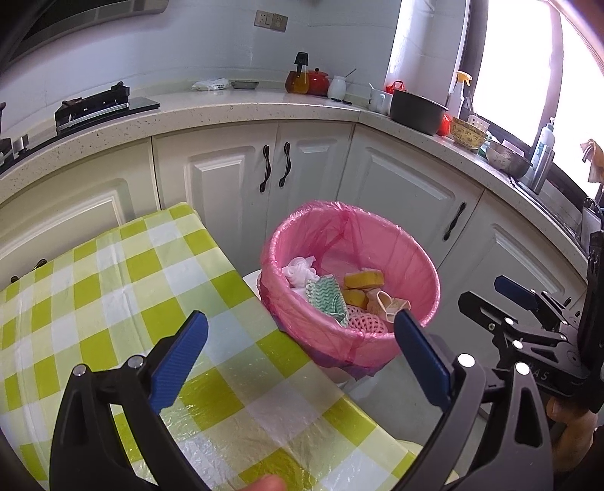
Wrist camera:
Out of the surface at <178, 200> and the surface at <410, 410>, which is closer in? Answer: The surface at <178, 200>.
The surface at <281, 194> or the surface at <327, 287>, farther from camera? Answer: The surface at <281, 194>.
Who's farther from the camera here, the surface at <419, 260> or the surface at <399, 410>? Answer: The surface at <399, 410>.
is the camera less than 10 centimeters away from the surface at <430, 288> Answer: No.
